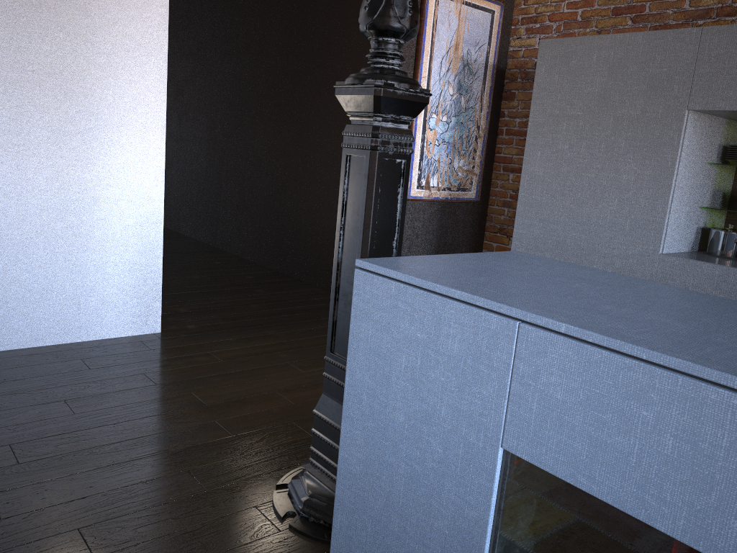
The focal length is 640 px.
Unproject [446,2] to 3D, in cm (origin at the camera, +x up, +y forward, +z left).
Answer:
(184, 423, -52)

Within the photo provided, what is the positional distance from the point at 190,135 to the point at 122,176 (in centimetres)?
354

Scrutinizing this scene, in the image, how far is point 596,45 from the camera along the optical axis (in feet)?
11.4

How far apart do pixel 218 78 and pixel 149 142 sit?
3024 mm

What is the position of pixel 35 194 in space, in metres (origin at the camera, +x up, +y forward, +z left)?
(0.40, 2.97, 1.55)

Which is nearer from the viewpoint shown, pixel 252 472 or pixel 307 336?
pixel 252 472

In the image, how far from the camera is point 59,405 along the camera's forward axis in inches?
98.7

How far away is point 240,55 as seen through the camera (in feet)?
18.6

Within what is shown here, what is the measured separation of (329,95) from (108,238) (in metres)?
2.12

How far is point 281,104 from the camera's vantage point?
17.1ft

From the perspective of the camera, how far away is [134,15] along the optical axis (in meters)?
3.08

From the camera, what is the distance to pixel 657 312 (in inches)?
48.7

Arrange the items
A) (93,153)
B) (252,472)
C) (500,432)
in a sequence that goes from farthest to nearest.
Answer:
(93,153) > (252,472) > (500,432)

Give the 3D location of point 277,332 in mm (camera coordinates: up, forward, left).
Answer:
(-301, 3714, 530)

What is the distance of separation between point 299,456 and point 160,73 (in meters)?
2.07

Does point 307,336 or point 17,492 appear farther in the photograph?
point 307,336

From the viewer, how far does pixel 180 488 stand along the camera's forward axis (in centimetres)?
201

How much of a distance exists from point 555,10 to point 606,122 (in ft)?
4.70

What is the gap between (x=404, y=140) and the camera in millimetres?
1760

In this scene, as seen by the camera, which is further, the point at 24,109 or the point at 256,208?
the point at 256,208

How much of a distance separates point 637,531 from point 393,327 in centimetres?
62

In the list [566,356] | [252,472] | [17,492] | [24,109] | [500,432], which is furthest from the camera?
[24,109]

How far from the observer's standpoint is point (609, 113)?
136 inches
